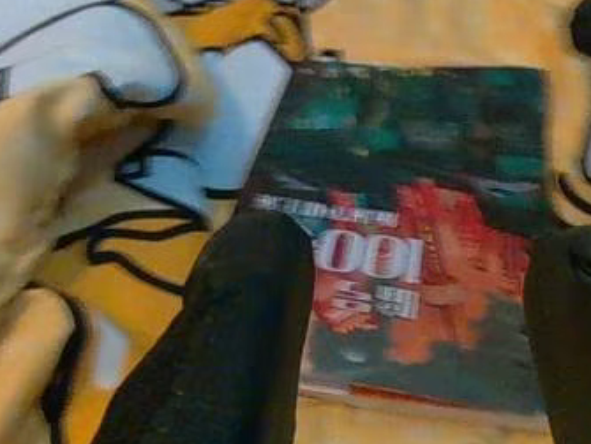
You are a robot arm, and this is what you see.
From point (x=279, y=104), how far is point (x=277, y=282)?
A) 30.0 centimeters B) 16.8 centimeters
A
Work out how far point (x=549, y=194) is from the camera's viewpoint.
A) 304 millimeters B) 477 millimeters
A
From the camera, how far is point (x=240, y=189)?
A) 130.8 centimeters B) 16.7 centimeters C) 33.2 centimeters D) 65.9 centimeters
C
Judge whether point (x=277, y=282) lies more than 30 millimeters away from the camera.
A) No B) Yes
B
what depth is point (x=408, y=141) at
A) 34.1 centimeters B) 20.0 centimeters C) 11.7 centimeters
A
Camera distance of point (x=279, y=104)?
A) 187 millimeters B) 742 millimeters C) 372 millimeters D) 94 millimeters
C
